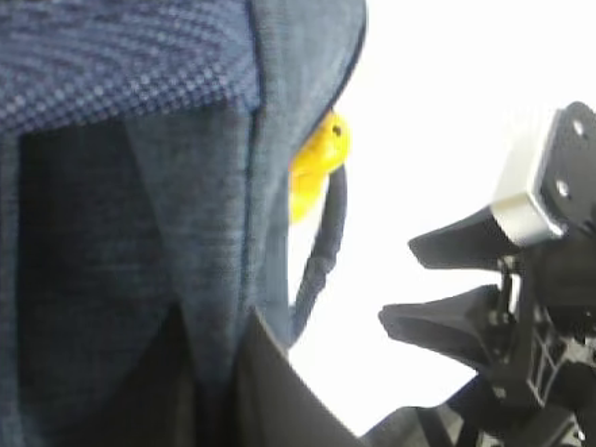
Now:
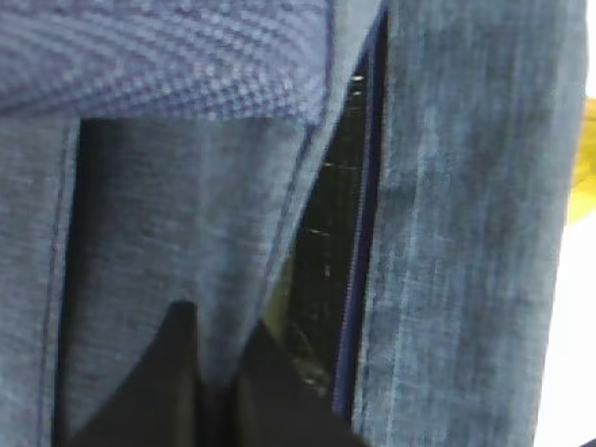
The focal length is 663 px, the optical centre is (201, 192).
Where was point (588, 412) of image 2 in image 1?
[385, 387]
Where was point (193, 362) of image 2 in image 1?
on the gripper
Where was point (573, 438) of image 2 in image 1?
[375, 414]
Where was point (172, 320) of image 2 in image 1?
on the gripper
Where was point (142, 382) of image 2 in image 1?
on the gripper
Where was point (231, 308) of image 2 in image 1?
moved
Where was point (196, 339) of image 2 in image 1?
on the gripper
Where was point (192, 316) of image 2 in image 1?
on the gripper
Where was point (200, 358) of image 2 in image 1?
on the gripper
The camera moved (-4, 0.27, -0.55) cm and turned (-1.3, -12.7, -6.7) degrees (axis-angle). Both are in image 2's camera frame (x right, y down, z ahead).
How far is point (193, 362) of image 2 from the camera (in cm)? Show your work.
Match in image 1: it moves with the camera, so can't triangulate
Depth ≈ 9.6 cm
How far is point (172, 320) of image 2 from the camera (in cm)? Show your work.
Match in image 1: it moves with the camera, so can't triangulate
Depth ≈ 10.9 cm
